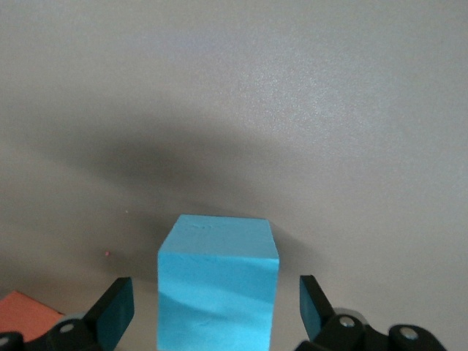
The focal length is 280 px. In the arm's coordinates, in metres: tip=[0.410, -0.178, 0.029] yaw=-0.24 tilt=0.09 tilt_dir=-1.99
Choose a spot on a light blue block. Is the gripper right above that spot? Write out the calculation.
Light blue block: pixel (217, 289)
Going straight down, the gripper lands at: (217, 279)
Gap right in the image ≈ 0.002 m
Gap up in the image ≈ 0.009 m, ignoring height (the point only appears below the landing spot because of the viewpoint)
Image right, in the arm's axes = (cos(yaw), sin(yaw)) = (cos(-0.24), sin(-0.24)) = (0.971, -0.238)
Image up, in the arm's axes = (-sin(yaw), cos(yaw)) = (0.238, 0.971)
Move = gap right × image right + gap up × image up = 0.002 × (0.971, -0.238) + 0.009 × (0.238, 0.971) = (0.004, 0.008) m
Goal = tip + move = (0.410, -0.178) + (0.004, 0.008) = (0.414, -0.170) m
Distance to move = √(0.004² + 0.008²) = 0.009 m
Lined up (within 0.02 m)? 0.009 < 0.02, so yes
